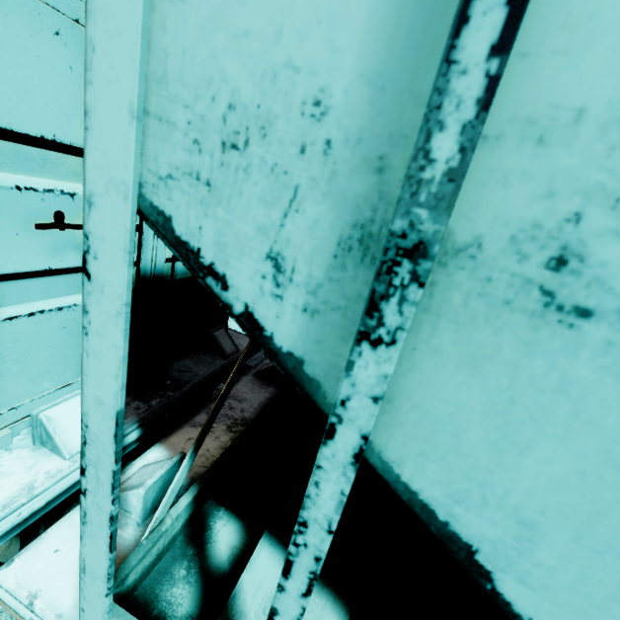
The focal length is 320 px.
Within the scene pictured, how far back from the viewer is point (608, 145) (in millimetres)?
414

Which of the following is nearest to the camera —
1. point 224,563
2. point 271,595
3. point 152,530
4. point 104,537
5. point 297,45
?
point 297,45

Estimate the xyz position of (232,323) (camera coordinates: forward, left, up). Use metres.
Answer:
(7.95, 1.96, -0.34)

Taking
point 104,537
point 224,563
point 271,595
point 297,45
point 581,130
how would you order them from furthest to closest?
point 224,563
point 271,595
point 104,537
point 297,45
point 581,130

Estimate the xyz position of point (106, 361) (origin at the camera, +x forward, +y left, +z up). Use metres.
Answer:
(0.81, 0.52, -0.13)

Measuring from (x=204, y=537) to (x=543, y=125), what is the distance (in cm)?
212

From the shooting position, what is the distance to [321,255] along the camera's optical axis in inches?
22.5

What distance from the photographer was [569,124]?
42 cm

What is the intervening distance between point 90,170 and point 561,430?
1.03 metres

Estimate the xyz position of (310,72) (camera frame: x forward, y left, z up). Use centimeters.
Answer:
(51, 0, 38)

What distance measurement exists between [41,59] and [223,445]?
2.45 m

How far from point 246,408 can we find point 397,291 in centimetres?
255

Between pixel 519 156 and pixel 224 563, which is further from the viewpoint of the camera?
pixel 224 563

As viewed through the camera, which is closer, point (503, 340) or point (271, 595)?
point (503, 340)

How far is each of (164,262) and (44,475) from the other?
166cm

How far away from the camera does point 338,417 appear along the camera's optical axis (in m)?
0.59

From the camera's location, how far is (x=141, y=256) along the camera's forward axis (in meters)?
2.46

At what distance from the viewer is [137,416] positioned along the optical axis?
2.39 meters

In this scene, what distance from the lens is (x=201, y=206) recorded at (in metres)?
0.63

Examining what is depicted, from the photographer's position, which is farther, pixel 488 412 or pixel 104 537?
pixel 104 537

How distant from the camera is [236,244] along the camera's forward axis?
62cm

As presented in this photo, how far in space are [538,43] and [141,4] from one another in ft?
2.12

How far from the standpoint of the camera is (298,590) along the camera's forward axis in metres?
0.73
